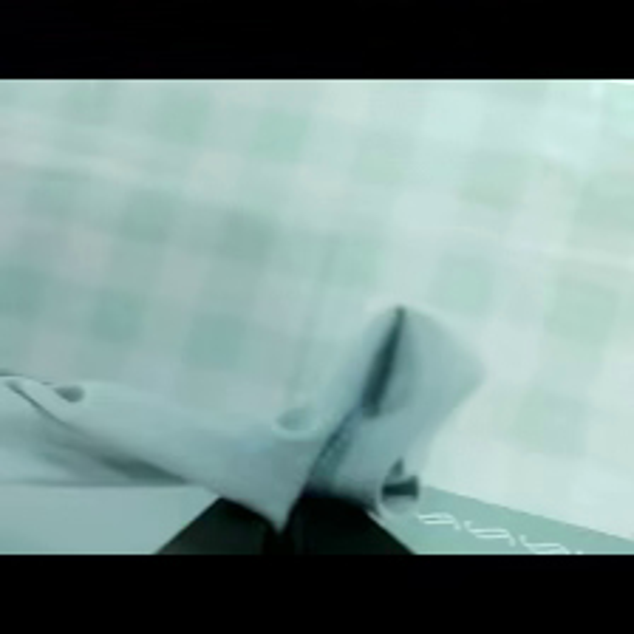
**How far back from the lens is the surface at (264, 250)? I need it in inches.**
18.9 in, roughly.

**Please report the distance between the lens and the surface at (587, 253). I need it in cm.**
I'd say 45.3 cm.

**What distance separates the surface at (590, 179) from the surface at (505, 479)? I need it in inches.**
~8.6 in

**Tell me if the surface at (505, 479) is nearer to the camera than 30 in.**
Yes

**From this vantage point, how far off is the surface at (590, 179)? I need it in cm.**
45.6 cm, roughly.

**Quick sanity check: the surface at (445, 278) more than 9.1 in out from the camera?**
Yes

